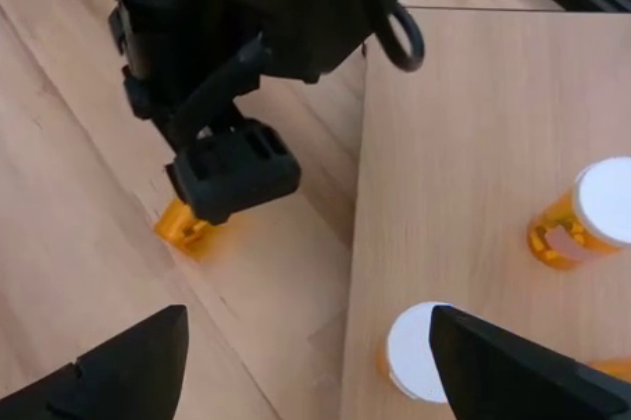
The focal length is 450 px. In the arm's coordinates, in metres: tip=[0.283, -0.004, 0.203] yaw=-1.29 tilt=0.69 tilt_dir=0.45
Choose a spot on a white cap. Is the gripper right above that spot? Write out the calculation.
White cap: at (628, 202)
Where the gripper would land: (326, 368)
Gap right in the picture: about 0.150 m
Gap up in the picture: about 0.071 m
Picture right, in the arm's axes = (cos(yaw), sin(yaw)) = (cos(-1.29), sin(-1.29)) = (0.277, -0.961)
Picture up, in the arm's axes = (-sin(yaw), cos(yaw)) = (0.961, 0.277)
Move = gap right * picture right + gap up * picture up = 0.150 * (0.277, -0.961) + 0.071 * (0.961, 0.277) = (0.110, -0.124) m
Target = tip + move = (0.283, -0.004) + (0.110, -0.124) = (0.393, -0.128) m
Distance to move = sqrt(0.110^2 + (-0.124)^2) = 0.166 m
Lined up (within 0.02 m)? 0.166 >= 0.02, so no
